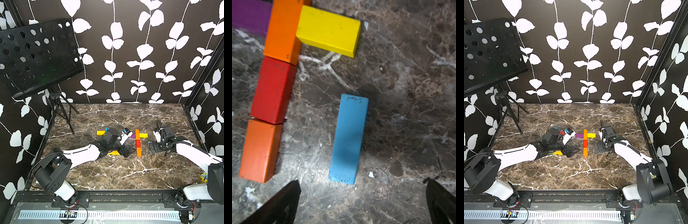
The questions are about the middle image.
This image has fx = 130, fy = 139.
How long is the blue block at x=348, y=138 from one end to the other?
86 mm
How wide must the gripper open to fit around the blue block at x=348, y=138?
28 mm
